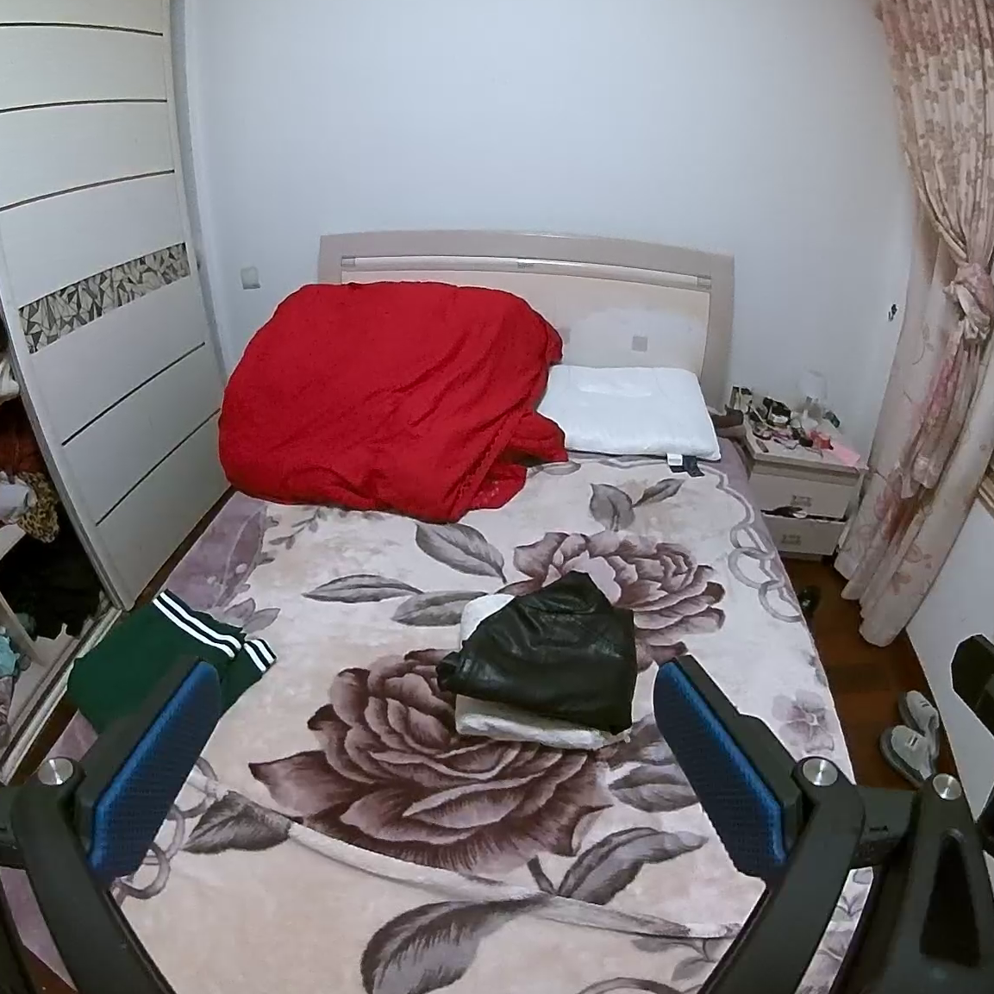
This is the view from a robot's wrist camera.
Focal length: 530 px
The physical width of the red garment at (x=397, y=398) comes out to 68.3cm.
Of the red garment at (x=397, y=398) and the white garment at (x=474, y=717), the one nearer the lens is the white garment.
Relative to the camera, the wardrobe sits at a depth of 74.4cm.
